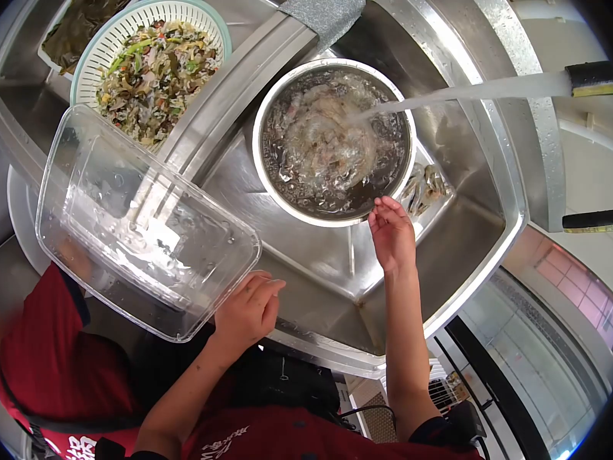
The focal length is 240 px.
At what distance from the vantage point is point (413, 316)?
1.023 ft

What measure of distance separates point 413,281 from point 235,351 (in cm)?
26.9

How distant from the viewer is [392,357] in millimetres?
310

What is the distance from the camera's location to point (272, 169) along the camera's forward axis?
35.8 centimetres

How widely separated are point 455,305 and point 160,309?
0.559 m

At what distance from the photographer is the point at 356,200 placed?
1.362ft

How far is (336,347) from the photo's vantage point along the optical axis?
39.5 cm

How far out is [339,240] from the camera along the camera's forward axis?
569 mm

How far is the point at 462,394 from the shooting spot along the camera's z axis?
239.3cm

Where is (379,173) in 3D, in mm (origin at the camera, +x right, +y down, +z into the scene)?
(131, -100, 399)

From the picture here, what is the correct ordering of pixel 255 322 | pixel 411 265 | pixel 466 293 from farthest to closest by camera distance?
pixel 466 293, pixel 411 265, pixel 255 322

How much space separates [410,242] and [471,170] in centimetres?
34.1

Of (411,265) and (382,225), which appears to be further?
(382,225)

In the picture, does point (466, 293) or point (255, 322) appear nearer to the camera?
point (255, 322)

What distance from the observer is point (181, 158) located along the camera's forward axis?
0.685 feet

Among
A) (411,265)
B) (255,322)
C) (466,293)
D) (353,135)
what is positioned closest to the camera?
(255,322)

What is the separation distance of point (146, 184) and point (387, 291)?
35.6 centimetres

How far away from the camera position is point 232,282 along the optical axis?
0.230m

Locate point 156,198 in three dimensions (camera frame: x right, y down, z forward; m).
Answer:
(-0.164, -0.034, 0.219)

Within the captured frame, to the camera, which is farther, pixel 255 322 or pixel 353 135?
pixel 353 135

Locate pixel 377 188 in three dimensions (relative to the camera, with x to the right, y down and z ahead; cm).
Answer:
(13.0, -7.5, 40.9)

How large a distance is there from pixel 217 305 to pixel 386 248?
254mm

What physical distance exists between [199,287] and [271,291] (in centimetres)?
9.4
